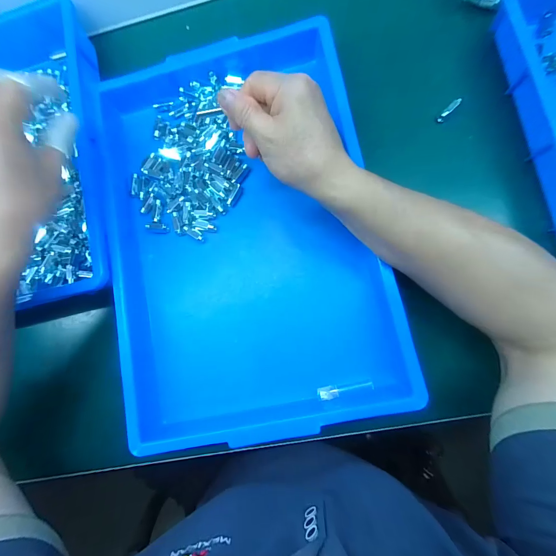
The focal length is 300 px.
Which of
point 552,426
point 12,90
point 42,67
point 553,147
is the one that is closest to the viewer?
point 552,426

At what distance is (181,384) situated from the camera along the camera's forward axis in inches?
13.04

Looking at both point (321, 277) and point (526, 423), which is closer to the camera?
point (526, 423)

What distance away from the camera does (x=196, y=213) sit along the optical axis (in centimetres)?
35.5

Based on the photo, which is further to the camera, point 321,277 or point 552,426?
point 321,277

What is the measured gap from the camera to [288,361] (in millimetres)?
327

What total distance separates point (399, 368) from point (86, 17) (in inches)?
23.55

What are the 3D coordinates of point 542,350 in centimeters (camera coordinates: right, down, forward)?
(20.8, 5.7, 23.3)

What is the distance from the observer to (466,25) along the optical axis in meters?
0.344

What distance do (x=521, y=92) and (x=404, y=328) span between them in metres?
0.285

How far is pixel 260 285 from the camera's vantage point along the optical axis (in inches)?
13.41

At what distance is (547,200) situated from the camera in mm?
307

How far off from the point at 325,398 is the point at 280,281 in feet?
0.434

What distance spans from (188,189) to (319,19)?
0.778 ft

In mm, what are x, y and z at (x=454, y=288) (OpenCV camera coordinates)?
(157, 10, 263)

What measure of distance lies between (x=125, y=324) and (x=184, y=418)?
119mm

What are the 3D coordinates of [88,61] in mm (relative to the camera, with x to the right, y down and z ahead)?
(-247, -282, 386)

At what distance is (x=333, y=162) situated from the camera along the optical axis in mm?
242

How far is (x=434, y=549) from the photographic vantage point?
0.197 meters

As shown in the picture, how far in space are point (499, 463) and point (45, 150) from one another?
432 mm

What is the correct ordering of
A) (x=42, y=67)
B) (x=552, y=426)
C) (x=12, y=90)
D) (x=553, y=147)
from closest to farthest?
(x=552, y=426)
(x=12, y=90)
(x=553, y=147)
(x=42, y=67)

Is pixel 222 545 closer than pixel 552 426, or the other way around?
pixel 552 426

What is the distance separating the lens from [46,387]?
0.354m
